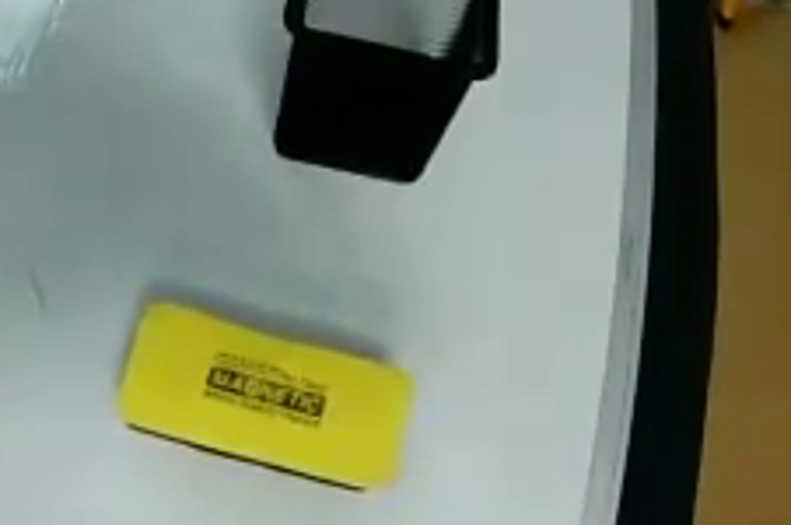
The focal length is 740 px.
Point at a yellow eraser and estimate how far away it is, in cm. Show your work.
Location: (218, 386)
Endpoints: (132, 359), (404, 437)
Apparent size = sqrt((404 - 132)^2 + (437 - 359)^2) = 283 px
Physical size ≈ 10.8 cm
Depth = focal length * physical size / apparent size = 740 * 10.8 / 283 = 28.2 cm
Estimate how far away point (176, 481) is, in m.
0.288
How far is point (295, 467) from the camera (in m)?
0.271
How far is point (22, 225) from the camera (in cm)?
30.8
